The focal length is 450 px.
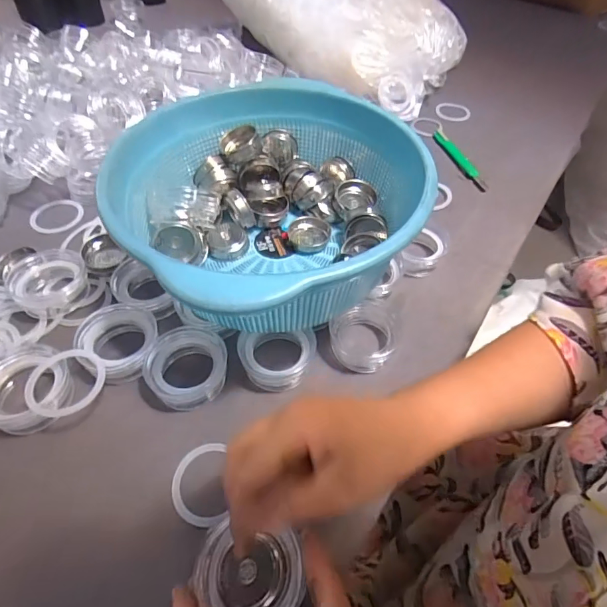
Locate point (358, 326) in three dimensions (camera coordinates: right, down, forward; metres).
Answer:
(0.057, 0.021, 0.465)

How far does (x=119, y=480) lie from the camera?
0.373 m

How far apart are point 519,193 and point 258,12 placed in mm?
563

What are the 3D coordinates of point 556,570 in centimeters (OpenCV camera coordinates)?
(14.6, 15.1, 27.1)

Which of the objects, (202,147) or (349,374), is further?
(202,147)

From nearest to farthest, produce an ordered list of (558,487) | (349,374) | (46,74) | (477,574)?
(558,487), (477,574), (349,374), (46,74)

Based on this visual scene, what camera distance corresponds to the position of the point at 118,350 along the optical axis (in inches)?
17.49

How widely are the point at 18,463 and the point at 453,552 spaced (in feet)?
1.160

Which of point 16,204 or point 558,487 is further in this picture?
point 16,204

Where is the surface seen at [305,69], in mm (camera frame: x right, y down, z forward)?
(5, -409, 747)

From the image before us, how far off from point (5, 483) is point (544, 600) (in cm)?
37.6

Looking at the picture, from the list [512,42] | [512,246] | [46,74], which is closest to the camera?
[512,246]

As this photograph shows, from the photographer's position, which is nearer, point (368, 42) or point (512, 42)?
point (368, 42)

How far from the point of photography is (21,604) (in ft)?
1.063

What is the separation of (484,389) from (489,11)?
1.257 meters

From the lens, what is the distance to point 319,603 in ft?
0.914

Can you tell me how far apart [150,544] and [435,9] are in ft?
2.799

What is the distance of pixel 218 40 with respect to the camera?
73.4 centimetres

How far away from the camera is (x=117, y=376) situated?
412 mm

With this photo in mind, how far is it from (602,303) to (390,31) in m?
0.595

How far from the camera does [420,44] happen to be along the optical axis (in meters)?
0.712

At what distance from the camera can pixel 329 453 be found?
0.796 ft

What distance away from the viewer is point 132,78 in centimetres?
65.6
